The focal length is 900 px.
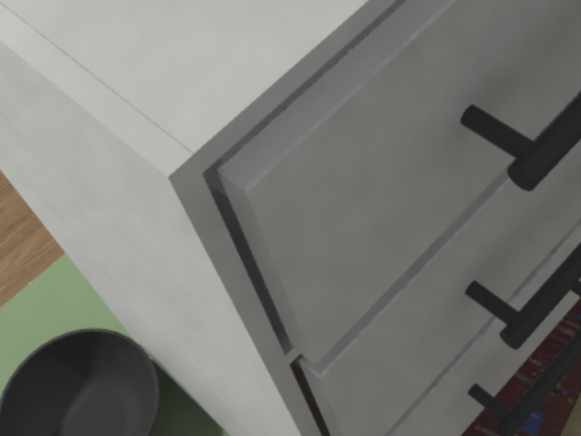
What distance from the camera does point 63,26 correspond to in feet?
0.860

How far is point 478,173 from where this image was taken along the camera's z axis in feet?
1.129

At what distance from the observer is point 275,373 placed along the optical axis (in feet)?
1.115

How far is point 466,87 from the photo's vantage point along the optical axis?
294 mm

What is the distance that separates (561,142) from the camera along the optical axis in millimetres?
289

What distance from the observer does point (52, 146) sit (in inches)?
13.17

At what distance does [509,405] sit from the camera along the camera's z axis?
2.248 ft

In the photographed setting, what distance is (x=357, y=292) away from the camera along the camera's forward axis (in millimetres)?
323
